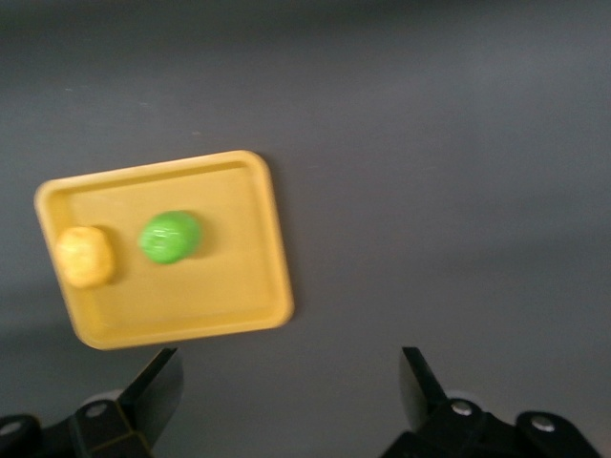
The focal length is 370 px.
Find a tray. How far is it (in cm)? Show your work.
Position in the image: (240, 305)
Opposite edges: (56, 271), (281, 235)
Size in the image = √((281 − 56)² + (271 − 235)²) = 228 px
Physical size ≈ 33.1 cm
Depth = focal length × physical size ÷ size in the image = 370 × 33.1 ÷ 228 = 53.7 cm
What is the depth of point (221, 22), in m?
0.486
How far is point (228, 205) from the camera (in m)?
0.536
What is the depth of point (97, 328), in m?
0.565
